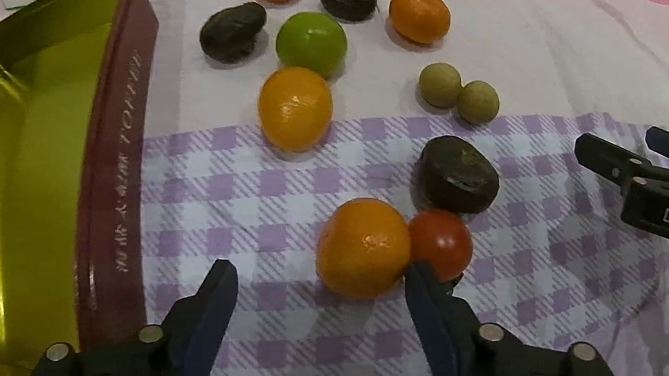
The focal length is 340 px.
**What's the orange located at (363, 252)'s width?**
4 cm

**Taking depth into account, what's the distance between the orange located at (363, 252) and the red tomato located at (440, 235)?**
4 cm

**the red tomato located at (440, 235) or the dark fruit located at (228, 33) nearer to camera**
the red tomato

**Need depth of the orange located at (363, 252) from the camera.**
12 cm

